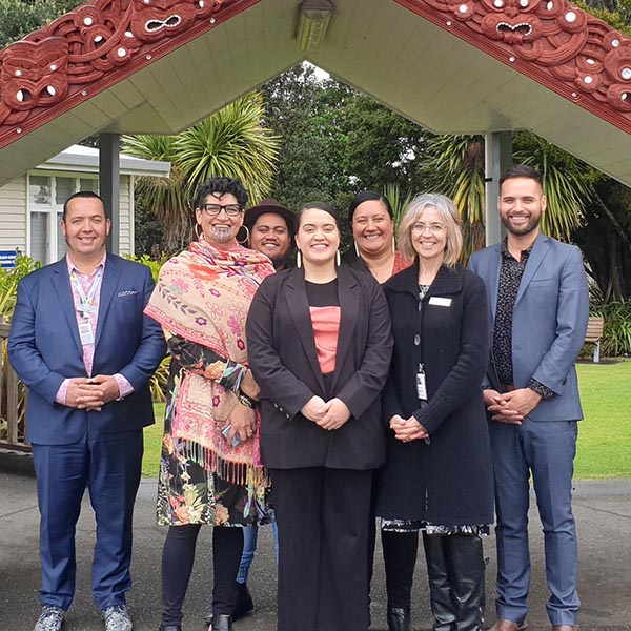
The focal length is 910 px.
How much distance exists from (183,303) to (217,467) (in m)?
0.74

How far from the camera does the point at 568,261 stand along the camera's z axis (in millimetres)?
4172

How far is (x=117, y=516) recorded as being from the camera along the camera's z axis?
440 centimetres

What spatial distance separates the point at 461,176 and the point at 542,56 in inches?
494

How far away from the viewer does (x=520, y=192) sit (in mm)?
4199

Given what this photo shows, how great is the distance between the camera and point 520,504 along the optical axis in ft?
14.0

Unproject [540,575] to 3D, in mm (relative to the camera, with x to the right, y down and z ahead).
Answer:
(1297, 1503, 5246)

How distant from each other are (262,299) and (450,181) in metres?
15.0

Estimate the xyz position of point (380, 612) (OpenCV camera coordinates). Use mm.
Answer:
(335, 1541, 4711)

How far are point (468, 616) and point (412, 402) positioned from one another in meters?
0.97

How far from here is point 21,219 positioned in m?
15.9

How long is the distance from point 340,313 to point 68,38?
1729mm

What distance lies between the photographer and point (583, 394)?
12.1 m

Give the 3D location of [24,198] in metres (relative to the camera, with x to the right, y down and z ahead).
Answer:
(-5.09, -2.05, 15.91)

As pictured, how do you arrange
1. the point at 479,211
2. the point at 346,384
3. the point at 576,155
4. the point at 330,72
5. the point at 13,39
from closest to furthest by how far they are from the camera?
the point at 346,384 < the point at 576,155 < the point at 330,72 < the point at 479,211 < the point at 13,39

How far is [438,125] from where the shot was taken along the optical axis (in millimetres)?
6309

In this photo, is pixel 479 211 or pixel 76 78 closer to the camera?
pixel 76 78

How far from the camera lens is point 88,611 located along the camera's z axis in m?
4.65

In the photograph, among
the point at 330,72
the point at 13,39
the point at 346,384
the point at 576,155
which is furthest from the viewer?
the point at 13,39

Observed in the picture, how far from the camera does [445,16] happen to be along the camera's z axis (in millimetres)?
4117

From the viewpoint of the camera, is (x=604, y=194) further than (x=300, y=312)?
Yes

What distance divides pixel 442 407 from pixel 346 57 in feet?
9.53

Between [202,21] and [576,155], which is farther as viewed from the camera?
[576,155]
